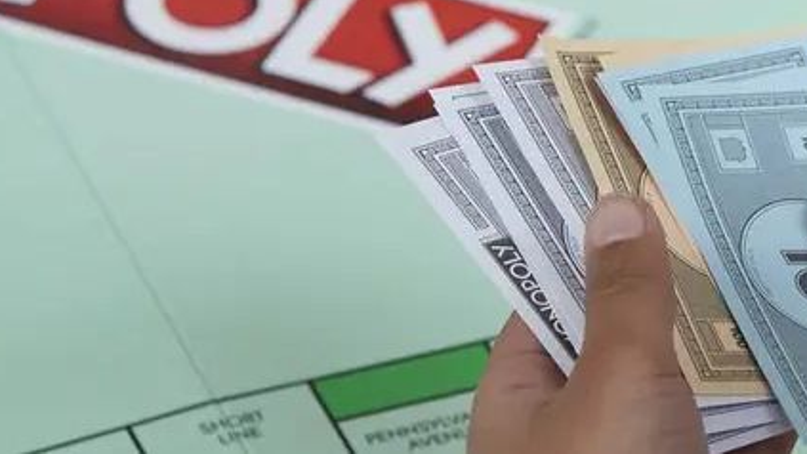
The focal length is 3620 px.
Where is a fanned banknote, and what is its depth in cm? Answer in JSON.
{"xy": [632, 176], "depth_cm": 96.6}
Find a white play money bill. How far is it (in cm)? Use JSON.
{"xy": [519, 201], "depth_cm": 95.5}
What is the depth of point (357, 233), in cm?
102.9
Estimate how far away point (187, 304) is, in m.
1.004
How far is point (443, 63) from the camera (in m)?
1.074
